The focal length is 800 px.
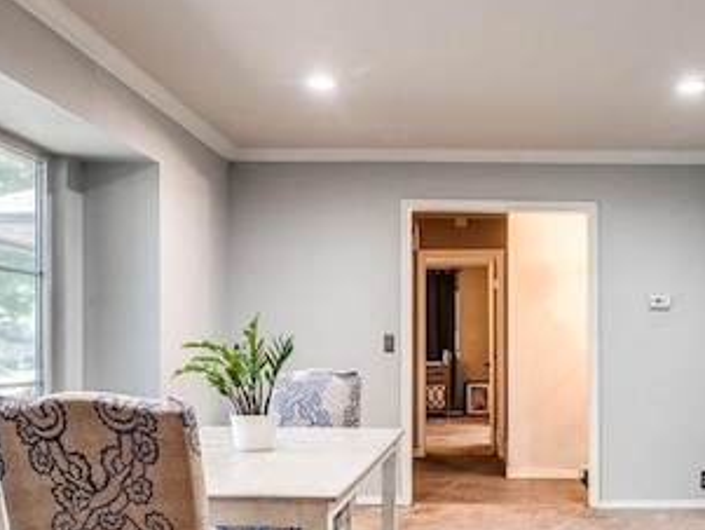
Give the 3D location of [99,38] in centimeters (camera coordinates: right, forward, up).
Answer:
(-106, 383, 96)

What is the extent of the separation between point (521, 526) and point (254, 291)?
7.94 ft

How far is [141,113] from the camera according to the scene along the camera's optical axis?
4431 millimetres

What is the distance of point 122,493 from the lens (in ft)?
5.70

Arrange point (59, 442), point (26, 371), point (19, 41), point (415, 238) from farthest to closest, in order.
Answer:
1. point (415, 238)
2. point (26, 371)
3. point (19, 41)
4. point (59, 442)

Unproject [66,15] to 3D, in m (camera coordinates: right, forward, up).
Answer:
(-1.11, 3.56, 0.98)

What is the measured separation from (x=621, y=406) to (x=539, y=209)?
58.0 inches

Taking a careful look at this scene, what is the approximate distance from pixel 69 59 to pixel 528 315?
166 inches

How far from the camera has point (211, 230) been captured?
542 cm

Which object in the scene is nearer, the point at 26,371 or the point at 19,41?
the point at 19,41

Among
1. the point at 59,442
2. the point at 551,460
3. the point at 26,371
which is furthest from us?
the point at 551,460

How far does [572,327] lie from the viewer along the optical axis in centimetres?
668

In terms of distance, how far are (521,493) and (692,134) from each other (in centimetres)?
283

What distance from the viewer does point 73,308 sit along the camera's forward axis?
4.60m

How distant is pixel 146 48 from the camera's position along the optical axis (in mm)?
3939

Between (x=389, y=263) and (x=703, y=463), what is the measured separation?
8.43 feet

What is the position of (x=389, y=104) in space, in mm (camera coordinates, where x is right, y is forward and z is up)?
(230, 4551, 870)

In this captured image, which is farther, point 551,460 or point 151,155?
point 551,460

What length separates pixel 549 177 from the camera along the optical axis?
18.0 ft

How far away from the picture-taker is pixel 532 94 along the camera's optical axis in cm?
427

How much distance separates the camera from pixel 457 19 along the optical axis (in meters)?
3.35

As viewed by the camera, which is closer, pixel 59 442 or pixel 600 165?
pixel 59 442

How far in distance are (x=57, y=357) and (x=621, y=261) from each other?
352 cm
